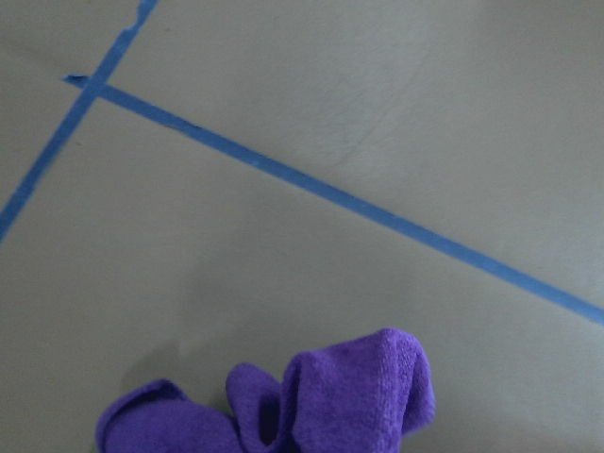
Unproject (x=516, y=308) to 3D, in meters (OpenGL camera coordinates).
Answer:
(0.137, -0.053, -0.279)

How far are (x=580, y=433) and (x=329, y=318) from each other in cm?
17.1

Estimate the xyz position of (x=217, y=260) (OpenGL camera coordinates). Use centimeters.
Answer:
(-5.1, -2.1, -26.1)

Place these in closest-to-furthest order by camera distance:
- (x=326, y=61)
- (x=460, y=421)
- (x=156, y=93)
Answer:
1. (x=460, y=421)
2. (x=156, y=93)
3. (x=326, y=61)

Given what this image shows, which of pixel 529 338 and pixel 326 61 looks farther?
pixel 326 61

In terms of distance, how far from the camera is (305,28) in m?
0.305

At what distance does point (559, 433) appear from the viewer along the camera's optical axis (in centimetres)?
26.5

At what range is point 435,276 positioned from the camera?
277 millimetres

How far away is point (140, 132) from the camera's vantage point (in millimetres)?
273

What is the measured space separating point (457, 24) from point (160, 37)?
212 mm

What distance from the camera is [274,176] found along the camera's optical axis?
278mm

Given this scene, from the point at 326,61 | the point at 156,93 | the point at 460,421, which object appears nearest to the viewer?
the point at 460,421

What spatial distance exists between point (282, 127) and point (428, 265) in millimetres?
130

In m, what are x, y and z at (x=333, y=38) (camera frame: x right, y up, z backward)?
(0.021, 0.131, -0.306)

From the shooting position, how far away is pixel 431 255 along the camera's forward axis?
280 mm

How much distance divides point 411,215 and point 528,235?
0.082 meters

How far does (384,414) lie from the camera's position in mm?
165

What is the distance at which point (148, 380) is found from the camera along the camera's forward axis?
0.242 metres

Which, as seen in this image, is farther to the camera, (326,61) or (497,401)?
(326,61)

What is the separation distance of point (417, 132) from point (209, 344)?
0.193 meters

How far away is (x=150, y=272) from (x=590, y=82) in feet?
1.121

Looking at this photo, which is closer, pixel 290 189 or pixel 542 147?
pixel 290 189

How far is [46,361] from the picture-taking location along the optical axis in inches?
9.33
